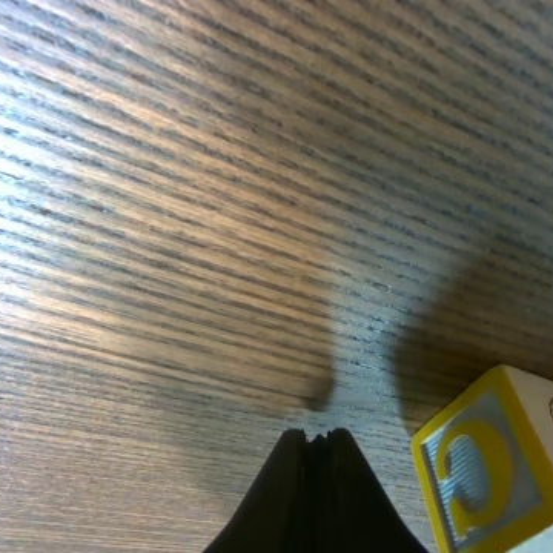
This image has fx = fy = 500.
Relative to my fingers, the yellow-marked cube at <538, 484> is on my right.
